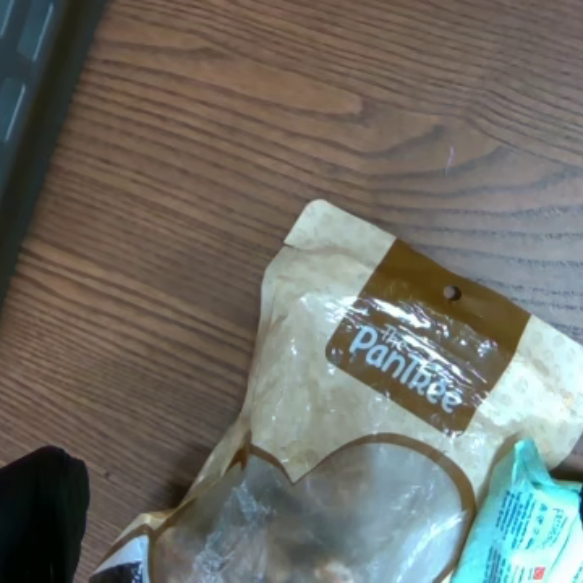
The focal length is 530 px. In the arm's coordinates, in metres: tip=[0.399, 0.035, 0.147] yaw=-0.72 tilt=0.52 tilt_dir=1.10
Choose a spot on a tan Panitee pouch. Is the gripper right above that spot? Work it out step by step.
Tan Panitee pouch: at (412, 373)
Going straight down, the gripper lands at: (366, 386)
Offset right in the picture ≈ 0.019 m
Offset up in the picture ≈ 0.005 m
Picture right, in the arm's axes = (cos(yaw), sin(yaw)) = (cos(-0.72), sin(-0.72)) = (0.752, -0.659)
Picture up, in the arm's axes = (-sin(yaw), cos(yaw)) = (0.659, 0.752)
Move = offset right × picture right + offset up × picture up = 0.019 × (0.752, -0.659) + 0.005 × (0.659, 0.752) = (0.018, -0.009) m
New position = tip + move = (0.399, 0.035) + (0.018, -0.009) = (0.417, 0.026) m
Distance to move = √(0.018² + (-0.009)²) = 0.02012 m
Lined up (within 0.02 m)? 0.02012 ≥ 0.02, so no
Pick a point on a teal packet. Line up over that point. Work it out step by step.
Teal packet: at (527, 544)
Going straight down, the gripper lands at: (366, 386)
Offset right in the picture ≈ 0.064 m
Offset up in the picture ≈ -0.059 m
Picture right, in the arm's axes = (cos(yaw), sin(yaw)) = (cos(-0.72), sin(-0.72)) = (0.752, -0.659)
Picture up, in the arm's axes = (-sin(yaw), cos(yaw)) = (0.659, 0.752)
Move = offset right × picture right + offset up × picture up = 0.064 × (0.752, -0.659) + (-0.059) × (0.659, 0.752) = (0.009, -0.087) m
New position = tip + move = (0.399, 0.035) + (0.009, -0.087) = (0.408, -0.052) m
Distance to move = √(0.009² + (-0.087)²) = 0.087 m
Lined up to begin with (within 0.02 m)? 0.087 ≥ 0.02, so no
